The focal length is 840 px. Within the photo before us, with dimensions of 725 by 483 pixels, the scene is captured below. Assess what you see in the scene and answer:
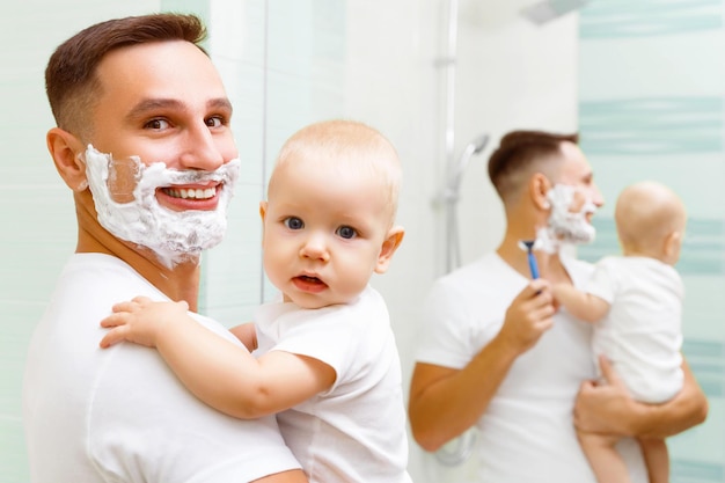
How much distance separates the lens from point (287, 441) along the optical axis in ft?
3.00

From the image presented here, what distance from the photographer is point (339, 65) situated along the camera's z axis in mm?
1838

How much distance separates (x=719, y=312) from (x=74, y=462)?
187 cm

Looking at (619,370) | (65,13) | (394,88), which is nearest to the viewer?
(65,13)

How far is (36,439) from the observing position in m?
0.84

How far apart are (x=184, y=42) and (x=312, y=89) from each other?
758 millimetres

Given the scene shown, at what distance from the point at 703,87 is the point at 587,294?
0.81 metres

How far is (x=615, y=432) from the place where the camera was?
1.80 meters

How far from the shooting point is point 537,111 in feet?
8.18

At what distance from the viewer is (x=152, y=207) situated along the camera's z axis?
90cm

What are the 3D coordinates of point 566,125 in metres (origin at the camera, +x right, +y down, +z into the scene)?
(0.60, -0.34, 2.45)

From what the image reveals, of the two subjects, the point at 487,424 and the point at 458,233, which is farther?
the point at 458,233

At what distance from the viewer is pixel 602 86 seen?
93.6 inches

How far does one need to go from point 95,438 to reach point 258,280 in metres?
0.71

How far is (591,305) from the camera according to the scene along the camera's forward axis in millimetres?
1788

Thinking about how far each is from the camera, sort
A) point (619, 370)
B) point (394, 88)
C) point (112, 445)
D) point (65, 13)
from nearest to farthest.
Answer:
point (112, 445), point (65, 13), point (619, 370), point (394, 88)

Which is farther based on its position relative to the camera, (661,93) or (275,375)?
(661,93)

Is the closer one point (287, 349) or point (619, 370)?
point (287, 349)

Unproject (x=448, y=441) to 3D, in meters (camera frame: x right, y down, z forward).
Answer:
(0.22, 0.50, 2.11)

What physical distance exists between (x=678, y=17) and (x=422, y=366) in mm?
1219

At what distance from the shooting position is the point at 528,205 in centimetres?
194

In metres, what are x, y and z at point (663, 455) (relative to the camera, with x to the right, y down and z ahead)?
(0.67, 0.48, 1.88)

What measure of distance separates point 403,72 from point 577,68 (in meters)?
0.56
